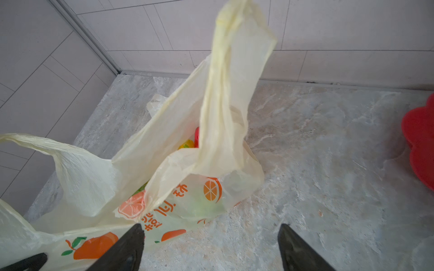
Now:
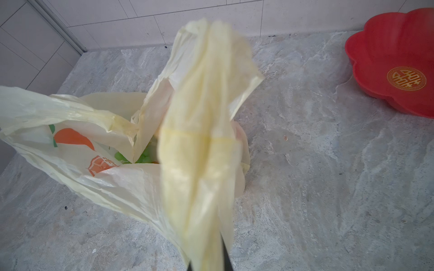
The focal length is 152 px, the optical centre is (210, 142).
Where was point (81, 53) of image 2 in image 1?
[116, 74]
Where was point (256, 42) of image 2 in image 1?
[293, 88]
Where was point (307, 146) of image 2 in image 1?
[345, 229]
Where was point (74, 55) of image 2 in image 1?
[110, 76]
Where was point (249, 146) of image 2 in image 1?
[279, 213]
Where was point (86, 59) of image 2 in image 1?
[121, 82]
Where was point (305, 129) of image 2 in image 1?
[344, 208]
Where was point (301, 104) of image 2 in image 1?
[340, 175]
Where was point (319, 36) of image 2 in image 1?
[367, 93]
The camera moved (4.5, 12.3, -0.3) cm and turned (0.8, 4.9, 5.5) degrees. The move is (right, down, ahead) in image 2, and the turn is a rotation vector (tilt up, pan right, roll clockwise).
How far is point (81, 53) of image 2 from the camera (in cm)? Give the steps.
In image 1: (116, 74)
Lens distortion: small, but non-square pixels can throw off triangulation
Depth: about 67.2 cm
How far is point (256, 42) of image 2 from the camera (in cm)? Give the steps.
In image 1: (293, 88)
Lens distortion: small, but non-square pixels can throw off triangulation
Depth: about 44.9 cm
